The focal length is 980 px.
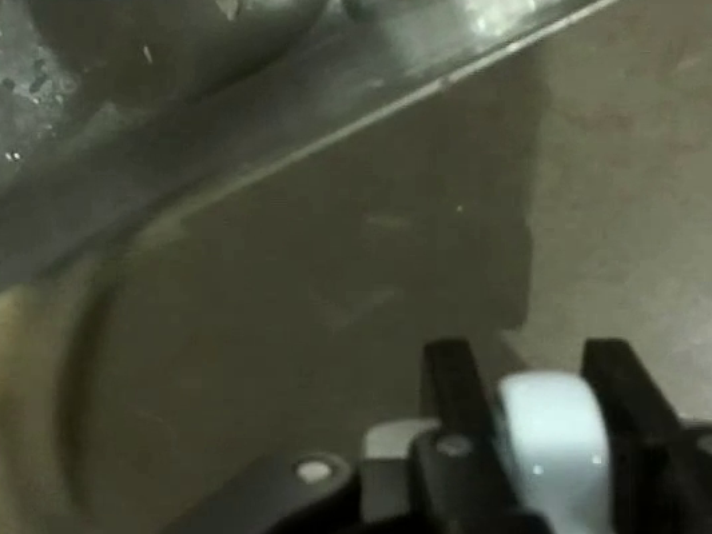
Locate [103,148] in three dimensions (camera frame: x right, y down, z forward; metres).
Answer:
(-0.093, -0.043, 0.363)

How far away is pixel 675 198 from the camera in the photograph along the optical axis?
187 mm

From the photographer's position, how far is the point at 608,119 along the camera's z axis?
18.3 cm

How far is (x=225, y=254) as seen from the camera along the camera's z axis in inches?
7.61

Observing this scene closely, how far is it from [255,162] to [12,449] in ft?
0.266

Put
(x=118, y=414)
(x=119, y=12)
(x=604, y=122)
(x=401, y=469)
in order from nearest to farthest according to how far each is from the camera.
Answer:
(x=401, y=469) → (x=604, y=122) → (x=118, y=414) → (x=119, y=12)

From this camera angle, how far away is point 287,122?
0.728 ft

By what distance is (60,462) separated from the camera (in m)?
0.207

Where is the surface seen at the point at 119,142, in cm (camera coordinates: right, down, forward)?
(-8.6, -4.5, 36.1)

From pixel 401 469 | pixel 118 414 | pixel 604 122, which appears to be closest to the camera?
pixel 401 469

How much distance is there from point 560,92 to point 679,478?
0.084 m

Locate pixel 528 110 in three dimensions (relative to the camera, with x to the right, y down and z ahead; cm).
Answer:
(3.2, -2.9, 18.3)

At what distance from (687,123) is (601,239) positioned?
26 mm

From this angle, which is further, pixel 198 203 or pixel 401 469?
pixel 198 203

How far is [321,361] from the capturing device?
0.199m

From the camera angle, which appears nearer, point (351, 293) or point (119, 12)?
point (351, 293)

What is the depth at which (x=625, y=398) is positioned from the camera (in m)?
0.145

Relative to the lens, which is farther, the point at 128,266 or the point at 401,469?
the point at 128,266

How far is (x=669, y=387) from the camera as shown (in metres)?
0.198

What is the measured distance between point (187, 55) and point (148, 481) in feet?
0.626

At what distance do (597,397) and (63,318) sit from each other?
0.107 metres

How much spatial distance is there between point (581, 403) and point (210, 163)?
0.106 metres

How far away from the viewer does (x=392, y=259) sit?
193 mm
